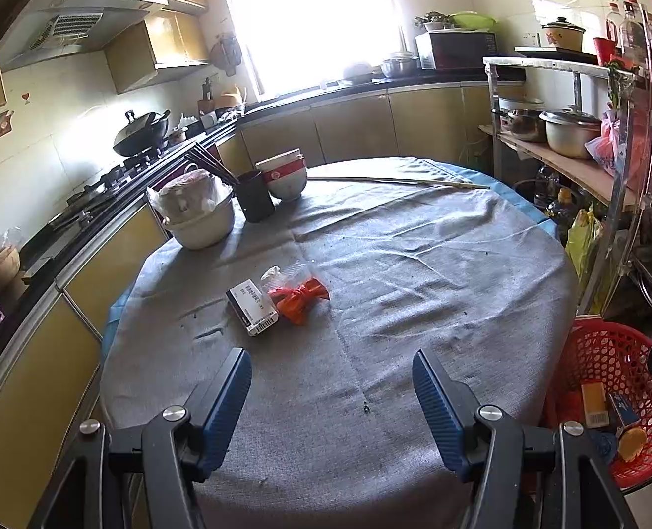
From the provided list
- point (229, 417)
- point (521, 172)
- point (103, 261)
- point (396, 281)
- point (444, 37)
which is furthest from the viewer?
point (444, 37)

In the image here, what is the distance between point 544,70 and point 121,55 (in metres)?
2.258

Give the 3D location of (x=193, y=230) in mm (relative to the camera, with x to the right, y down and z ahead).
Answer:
(-286, -75, 611)

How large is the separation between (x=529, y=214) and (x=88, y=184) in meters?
1.643

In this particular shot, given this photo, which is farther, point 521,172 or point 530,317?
point 521,172

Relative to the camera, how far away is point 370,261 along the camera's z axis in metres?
0.461

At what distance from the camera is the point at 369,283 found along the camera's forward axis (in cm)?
42.1

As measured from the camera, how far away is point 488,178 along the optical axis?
0.601 metres

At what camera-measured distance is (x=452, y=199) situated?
55.1cm

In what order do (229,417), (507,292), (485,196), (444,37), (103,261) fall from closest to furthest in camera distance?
(229,417)
(507,292)
(485,196)
(103,261)
(444,37)

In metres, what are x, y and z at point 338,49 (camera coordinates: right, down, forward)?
(0.084, -1.547, 1.788)

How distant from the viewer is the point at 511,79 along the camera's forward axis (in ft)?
4.176

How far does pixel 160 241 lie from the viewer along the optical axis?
0.862m

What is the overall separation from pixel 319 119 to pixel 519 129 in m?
1.069

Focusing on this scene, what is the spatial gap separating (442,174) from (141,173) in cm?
92.4

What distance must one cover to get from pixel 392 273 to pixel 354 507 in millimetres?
308

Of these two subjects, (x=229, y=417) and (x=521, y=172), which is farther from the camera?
(x=521, y=172)

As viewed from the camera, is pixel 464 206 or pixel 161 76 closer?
pixel 464 206

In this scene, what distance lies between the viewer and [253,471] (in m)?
0.237

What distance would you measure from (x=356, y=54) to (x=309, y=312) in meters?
2.123

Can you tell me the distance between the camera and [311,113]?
1.544 meters

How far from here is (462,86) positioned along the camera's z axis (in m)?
1.343

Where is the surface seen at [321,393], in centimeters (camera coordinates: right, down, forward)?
(-0.5, 13.5, 30.0)
